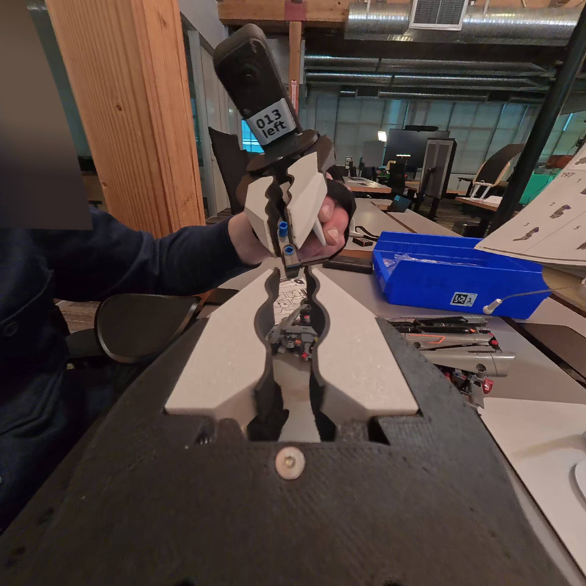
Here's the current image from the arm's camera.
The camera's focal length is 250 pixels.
What's the depth of the blue bin at (444, 276) in this frame? (Unit: cm)
around 45.5 cm
Is the grey partly built model at (294, 336) nearer than 80 cm to the camera or not? Answer yes or no.
yes
How much farther into the scene does the point at (296, 292) lie than the point at (475, 368)? (Unit: cm)
around 29.0 cm
How far back is the point at (526, 6) relative to the chair at (142, 326), as seen by the camera? (Unit: cm)
around 322.9 cm
